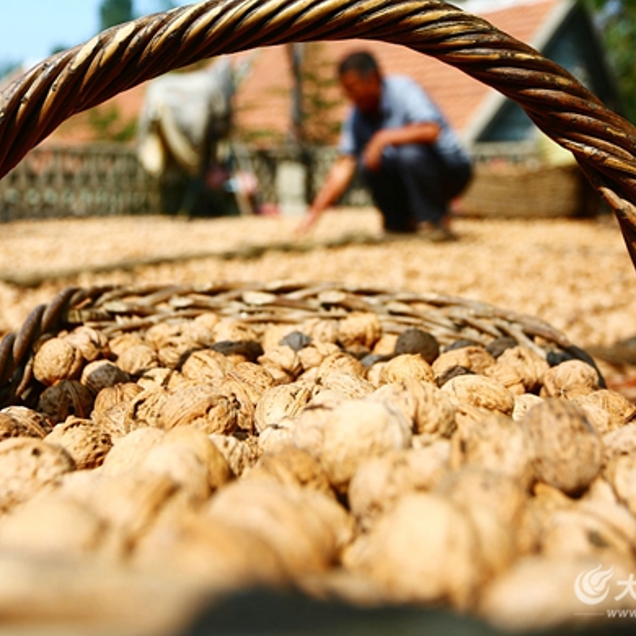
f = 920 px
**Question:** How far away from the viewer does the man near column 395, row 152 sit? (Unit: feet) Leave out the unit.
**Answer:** 14

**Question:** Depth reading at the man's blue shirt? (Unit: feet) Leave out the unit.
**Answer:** 15

